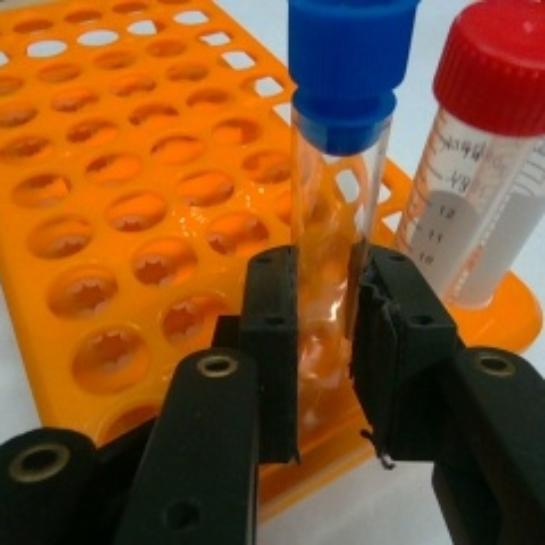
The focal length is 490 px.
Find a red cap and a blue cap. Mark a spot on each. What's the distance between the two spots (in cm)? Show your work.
Red cap: at (521, 51), depth ≈ 6.5 cm
Blue cap: at (350, 35), depth ≈ 5.6 cm
Gap across the image ≈ 2.4 cm
Depth gap = 6.5 − 5.6 = 0.9 cm
Distance = √(gap across the image² + depth gap²) = √(2.4² + 0.9²) = 2.6 cm
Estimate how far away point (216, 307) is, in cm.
12.8
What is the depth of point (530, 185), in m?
0.098
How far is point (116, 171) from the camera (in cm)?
16.0
